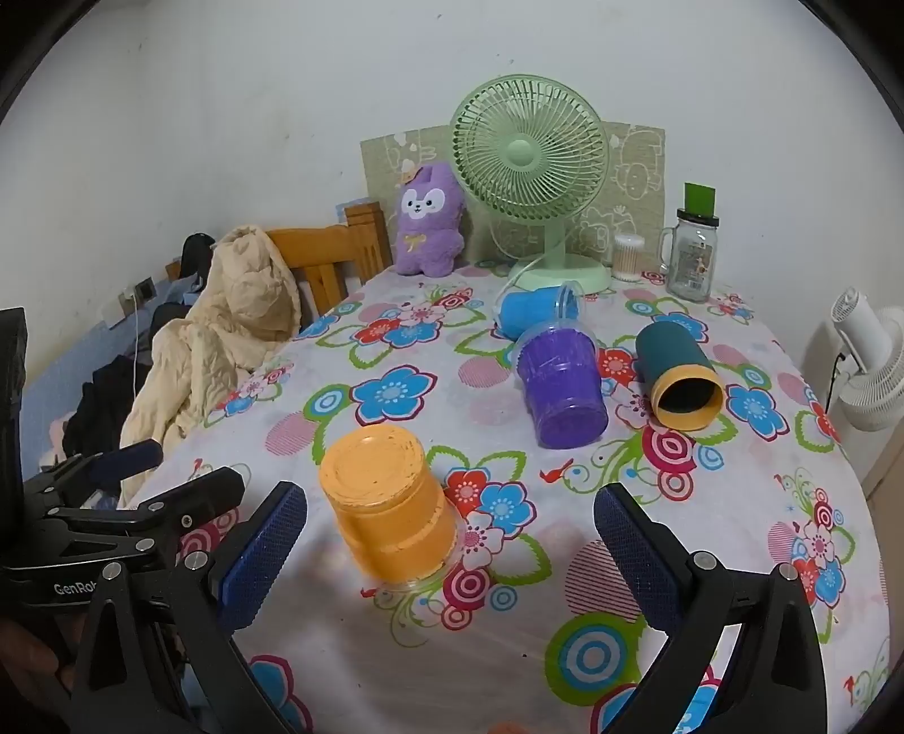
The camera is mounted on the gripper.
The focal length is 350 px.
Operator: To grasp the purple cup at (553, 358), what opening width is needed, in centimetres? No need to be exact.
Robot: Roughly 6 cm
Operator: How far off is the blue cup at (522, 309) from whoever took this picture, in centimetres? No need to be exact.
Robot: Roughly 35 cm
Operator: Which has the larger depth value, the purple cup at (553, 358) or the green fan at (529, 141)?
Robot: The green fan
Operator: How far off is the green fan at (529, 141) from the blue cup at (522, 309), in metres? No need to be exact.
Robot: Roughly 0.22 m
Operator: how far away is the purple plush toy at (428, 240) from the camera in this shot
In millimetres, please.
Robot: Roughly 577 mm
